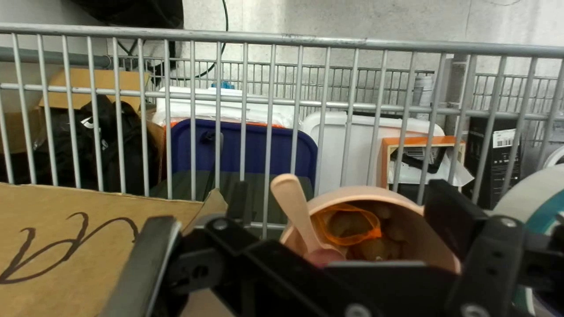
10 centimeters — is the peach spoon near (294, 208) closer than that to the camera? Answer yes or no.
no
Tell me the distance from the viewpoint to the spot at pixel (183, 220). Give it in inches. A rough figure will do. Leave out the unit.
9
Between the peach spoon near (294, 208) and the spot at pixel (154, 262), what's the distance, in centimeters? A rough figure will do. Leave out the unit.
10
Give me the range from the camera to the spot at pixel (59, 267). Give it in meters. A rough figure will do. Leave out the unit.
0.17
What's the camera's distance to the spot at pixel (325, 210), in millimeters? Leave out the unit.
218
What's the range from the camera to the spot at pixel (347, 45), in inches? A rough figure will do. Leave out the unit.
9
